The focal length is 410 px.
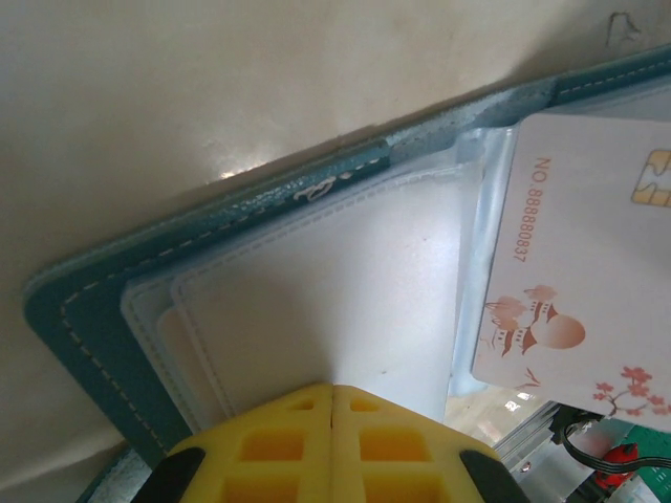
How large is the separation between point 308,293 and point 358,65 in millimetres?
38

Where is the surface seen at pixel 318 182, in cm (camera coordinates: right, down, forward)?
(-0.2, -1.2, 6.6)

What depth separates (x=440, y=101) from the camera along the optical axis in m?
0.075

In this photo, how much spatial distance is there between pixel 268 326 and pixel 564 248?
61 mm

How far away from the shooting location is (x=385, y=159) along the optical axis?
71 mm

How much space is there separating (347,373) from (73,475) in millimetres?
55

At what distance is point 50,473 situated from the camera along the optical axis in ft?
0.231

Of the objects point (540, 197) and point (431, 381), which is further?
point (431, 381)

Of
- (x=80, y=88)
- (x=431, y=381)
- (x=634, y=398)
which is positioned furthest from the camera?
(x=431, y=381)

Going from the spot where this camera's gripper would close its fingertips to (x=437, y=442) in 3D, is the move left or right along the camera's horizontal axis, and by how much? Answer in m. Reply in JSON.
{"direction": "right", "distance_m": 0.017}

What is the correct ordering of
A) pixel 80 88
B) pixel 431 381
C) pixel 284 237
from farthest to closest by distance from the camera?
1. pixel 431 381
2. pixel 284 237
3. pixel 80 88

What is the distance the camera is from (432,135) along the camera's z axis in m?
0.075

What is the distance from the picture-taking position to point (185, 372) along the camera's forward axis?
6.7 centimetres

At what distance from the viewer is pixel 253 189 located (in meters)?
0.063

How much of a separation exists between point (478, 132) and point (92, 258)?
0.071 meters

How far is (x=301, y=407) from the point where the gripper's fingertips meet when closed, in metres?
0.015

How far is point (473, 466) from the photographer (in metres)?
0.060

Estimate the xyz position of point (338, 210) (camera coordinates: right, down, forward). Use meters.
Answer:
(0.002, -0.007, 0.069)

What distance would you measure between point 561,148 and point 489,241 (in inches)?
0.96

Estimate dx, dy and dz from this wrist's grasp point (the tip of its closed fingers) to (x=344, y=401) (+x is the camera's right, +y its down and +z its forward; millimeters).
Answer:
(2, -5, -12)

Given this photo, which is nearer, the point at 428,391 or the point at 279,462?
the point at 279,462

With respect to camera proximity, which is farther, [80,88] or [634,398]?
[634,398]

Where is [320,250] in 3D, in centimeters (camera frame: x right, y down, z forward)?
(-0.1, -0.1, 7.0)

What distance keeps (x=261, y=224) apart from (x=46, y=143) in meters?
0.029

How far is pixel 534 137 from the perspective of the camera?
80 mm

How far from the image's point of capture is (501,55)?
0.078m

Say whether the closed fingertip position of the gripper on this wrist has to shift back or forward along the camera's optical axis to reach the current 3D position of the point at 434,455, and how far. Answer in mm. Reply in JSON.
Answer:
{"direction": "back", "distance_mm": 30}
